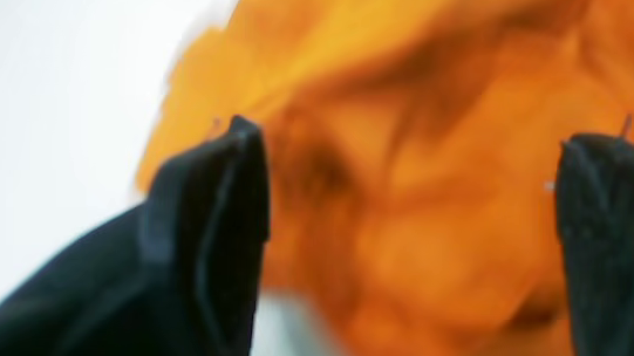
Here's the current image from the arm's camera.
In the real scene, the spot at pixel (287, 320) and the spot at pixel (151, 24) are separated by 121 millimeters, point to point.
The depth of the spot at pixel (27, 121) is 231 millimeters.
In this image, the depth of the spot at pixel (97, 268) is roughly 76 millimeters.
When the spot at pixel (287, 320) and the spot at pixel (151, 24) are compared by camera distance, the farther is the spot at pixel (151, 24).
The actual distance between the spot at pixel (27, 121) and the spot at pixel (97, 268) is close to 173 millimeters.
